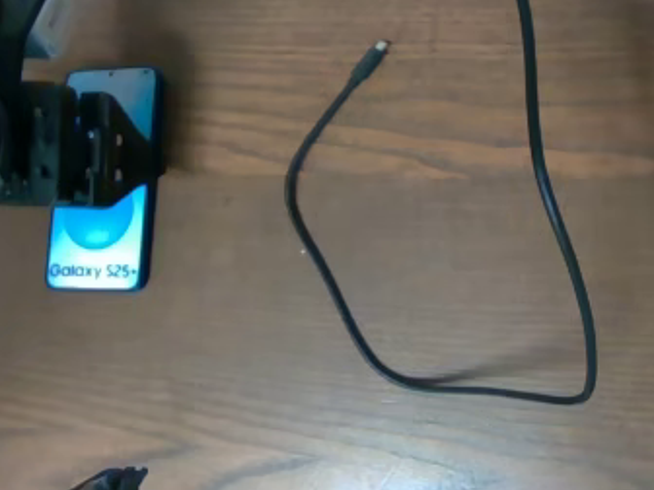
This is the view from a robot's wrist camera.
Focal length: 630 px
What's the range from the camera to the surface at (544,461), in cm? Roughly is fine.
34

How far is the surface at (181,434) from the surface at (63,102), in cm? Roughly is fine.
21

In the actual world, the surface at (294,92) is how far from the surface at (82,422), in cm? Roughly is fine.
26

